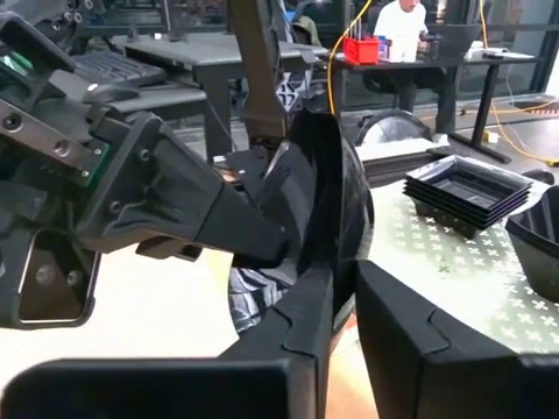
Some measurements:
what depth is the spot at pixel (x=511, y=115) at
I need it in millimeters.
3846 mm

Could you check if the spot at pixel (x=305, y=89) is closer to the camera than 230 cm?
nope

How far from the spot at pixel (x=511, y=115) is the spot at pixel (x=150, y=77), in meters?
4.067 m

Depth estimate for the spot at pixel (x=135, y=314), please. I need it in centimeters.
39.2 cm

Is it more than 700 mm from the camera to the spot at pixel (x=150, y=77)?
yep

